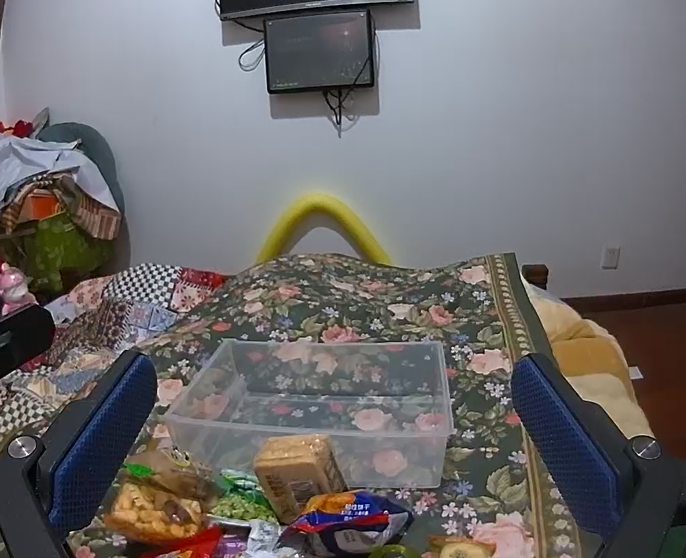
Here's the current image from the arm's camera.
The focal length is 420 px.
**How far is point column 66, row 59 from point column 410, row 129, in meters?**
Roughly 1.598 m.

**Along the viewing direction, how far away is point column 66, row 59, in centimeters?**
About 146.5 cm from the camera.

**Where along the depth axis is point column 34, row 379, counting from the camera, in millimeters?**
Depth: 672 mm.

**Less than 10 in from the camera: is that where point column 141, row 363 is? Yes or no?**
yes

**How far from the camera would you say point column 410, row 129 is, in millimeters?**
I'd say 1481 mm.

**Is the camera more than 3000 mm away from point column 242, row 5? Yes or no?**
no

